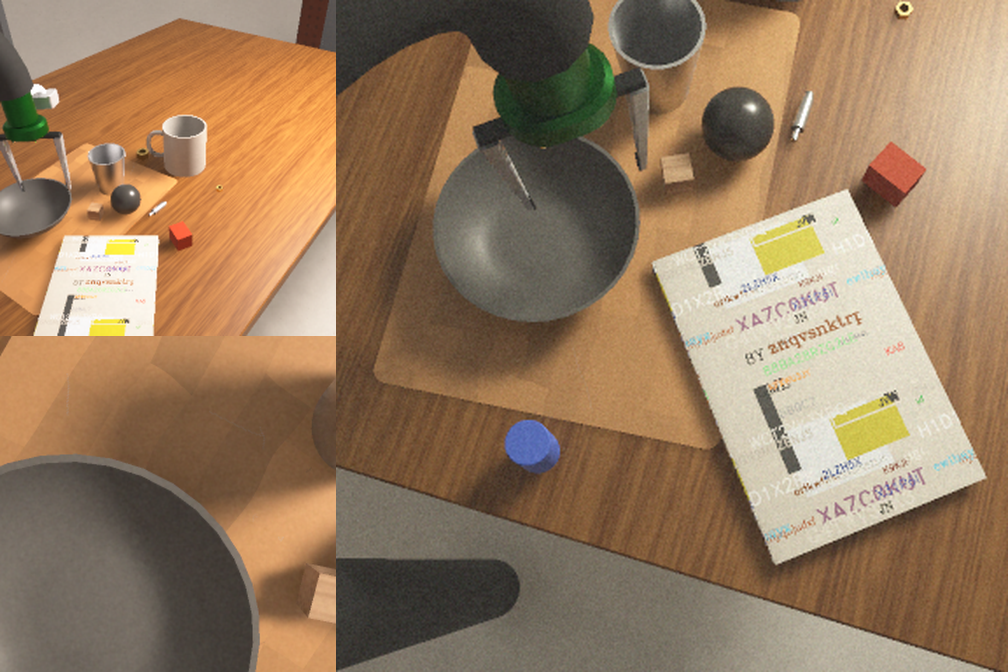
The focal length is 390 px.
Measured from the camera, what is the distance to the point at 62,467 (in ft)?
0.543

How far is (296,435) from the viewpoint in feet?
0.636

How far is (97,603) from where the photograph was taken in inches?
7.93

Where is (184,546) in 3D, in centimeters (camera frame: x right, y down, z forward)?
(0.8, 2.1, 18.6)

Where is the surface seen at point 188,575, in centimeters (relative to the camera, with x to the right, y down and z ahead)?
(1.1, 3.6, 19.2)

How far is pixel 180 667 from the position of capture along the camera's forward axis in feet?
0.640

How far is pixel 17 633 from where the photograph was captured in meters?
0.204

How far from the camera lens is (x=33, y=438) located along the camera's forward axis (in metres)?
0.202

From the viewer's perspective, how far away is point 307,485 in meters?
0.195

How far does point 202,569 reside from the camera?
0.185 m

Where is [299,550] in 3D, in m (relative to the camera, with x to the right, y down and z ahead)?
(0.068, 0.024, 0.197)

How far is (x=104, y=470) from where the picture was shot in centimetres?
16.6
